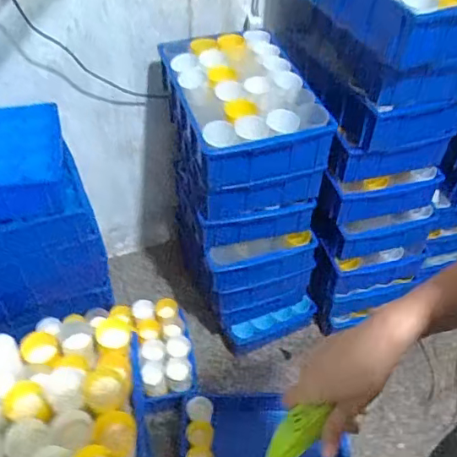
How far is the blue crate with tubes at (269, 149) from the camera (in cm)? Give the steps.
Edges: (158, 49), (331, 146)
Actual span ≈ 42.5 cm
Apparent span = √((331 - 158)² + (146 - 49)²) = 198 px
Focal length ≈ 510 px
Depth = focal length × actual span / apparent span = 510 × 42.5 / 198 = 109.5 cm
